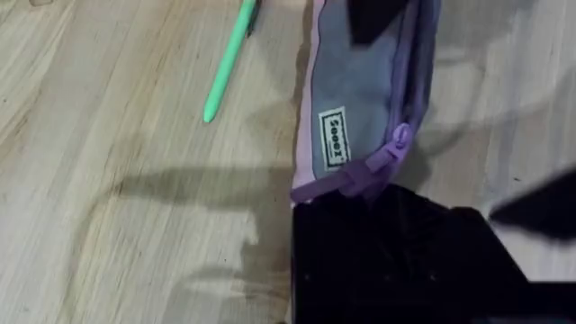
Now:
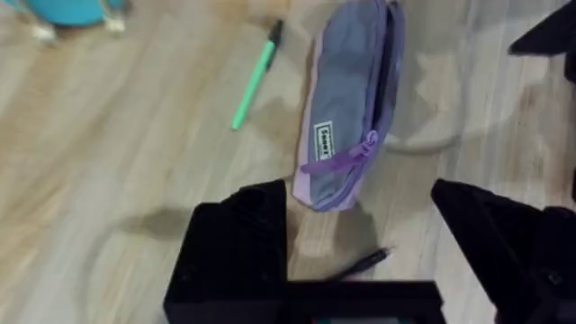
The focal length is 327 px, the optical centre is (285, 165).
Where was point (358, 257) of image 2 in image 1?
hidden
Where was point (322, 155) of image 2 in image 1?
[333, 157]
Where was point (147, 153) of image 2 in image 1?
[89, 163]
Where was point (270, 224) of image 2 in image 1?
on the gripper
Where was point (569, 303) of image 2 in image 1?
on the gripper
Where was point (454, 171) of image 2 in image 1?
[510, 158]
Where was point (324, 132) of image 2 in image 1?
[334, 124]
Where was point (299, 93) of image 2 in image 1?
[294, 64]
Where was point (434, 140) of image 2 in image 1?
[481, 118]
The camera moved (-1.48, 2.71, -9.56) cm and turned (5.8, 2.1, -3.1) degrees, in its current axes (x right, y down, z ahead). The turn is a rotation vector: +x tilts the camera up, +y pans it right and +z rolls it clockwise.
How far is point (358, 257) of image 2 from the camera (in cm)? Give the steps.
In image 1: hidden, so can't triangulate
Estimated depth ≈ 35.0 cm
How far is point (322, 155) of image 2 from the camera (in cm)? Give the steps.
In image 1: (333, 157)
Lens distortion: small
With the camera's turn undone = (333, 157) rotated by (-5.8, -2.1, 3.1) degrees = (320, 192)
Parallax in y = 192 − 155 = 37 px
Pixels from centre = 192 − 165 = 27 px
Depth = (focal length × move down − pixels from centre × move ahead) ÷ parallax = (327 × 2.71 − 27 × (-9.56)) ÷ 37 = (886.17 − (-258.12)) ÷ 37 = 1144.29 ÷ 37 = 30.9 cm
